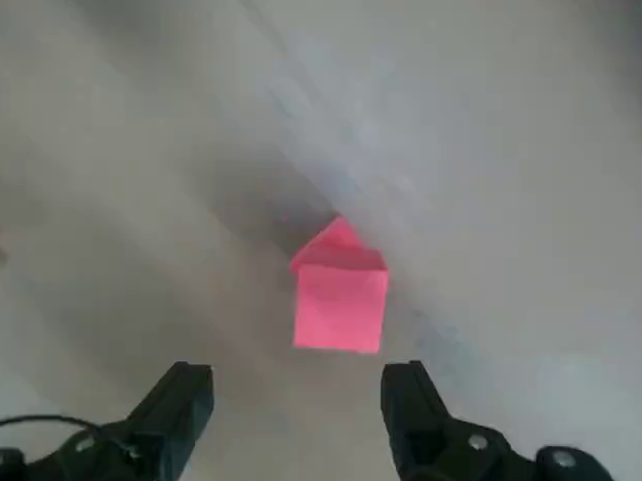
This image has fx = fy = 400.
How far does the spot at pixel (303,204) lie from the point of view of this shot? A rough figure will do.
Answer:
15 in
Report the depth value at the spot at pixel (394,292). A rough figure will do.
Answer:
15 in
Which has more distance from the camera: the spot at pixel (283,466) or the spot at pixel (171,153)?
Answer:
the spot at pixel (283,466)
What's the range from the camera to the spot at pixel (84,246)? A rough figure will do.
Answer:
15 in
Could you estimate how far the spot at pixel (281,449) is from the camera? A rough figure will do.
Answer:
17 in
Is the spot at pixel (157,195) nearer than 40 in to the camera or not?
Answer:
yes
